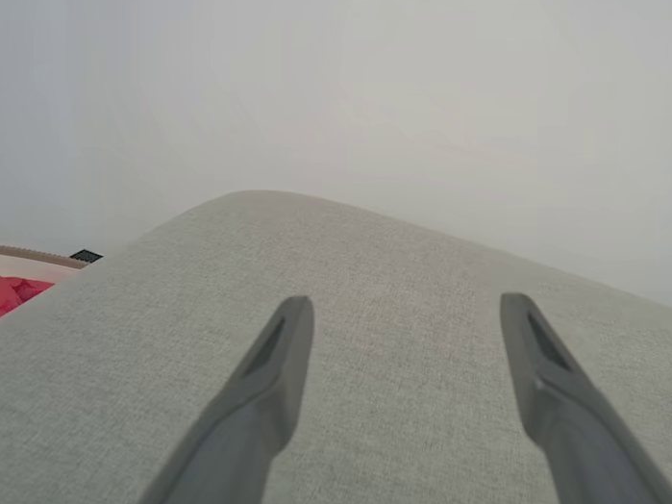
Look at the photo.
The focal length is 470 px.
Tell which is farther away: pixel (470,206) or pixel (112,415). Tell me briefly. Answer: Looks like pixel (470,206).
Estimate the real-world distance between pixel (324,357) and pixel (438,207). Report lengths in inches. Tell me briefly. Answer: About 17.0 inches, straight-line.
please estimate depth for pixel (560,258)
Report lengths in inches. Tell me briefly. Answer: Somewhere near 25.5 inches.
